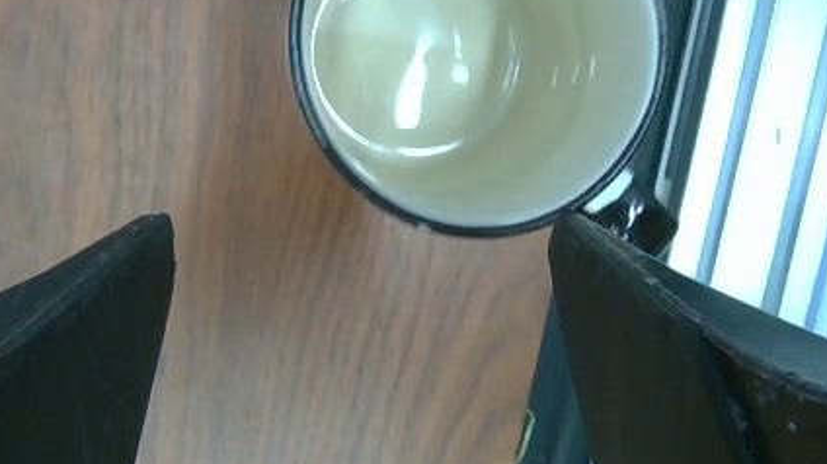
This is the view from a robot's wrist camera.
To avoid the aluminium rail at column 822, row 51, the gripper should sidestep left.
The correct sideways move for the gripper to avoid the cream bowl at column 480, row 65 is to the left.
